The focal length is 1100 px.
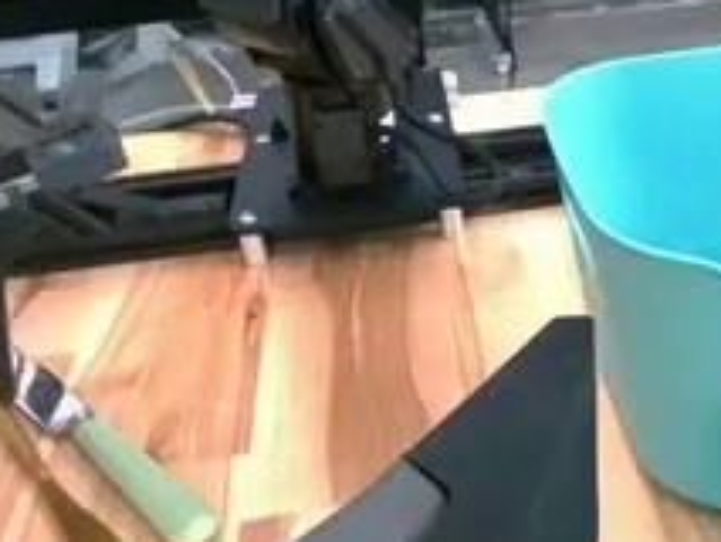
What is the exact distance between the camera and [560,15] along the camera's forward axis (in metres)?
3.336

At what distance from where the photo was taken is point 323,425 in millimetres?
481

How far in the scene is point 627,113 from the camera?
47.7 cm

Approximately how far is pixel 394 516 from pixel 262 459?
1.344 ft

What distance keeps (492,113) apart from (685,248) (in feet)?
0.810

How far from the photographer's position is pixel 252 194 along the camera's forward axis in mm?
636

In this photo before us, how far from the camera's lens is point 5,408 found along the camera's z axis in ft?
1.735

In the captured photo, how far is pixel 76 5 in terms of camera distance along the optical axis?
3.242 ft

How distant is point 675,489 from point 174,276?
311 millimetres

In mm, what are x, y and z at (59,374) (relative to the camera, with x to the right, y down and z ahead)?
(-132, 45, 549)

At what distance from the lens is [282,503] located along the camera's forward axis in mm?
445

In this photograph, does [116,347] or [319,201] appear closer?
[116,347]

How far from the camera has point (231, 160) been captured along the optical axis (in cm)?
71.7

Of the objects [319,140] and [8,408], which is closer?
[8,408]

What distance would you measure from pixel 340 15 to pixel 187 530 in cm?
25.6

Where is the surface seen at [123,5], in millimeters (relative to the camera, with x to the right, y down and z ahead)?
(-197, -230, 987)

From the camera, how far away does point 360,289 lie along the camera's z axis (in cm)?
57.0

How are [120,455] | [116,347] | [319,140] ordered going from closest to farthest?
1. [120,455]
2. [116,347]
3. [319,140]

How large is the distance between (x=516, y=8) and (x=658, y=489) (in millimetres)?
3167

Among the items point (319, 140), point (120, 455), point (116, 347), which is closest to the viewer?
point (120, 455)

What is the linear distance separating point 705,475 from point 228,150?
438 mm

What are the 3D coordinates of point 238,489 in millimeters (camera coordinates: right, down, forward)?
(-44, 84, 458)

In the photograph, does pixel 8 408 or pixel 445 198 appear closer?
pixel 8 408
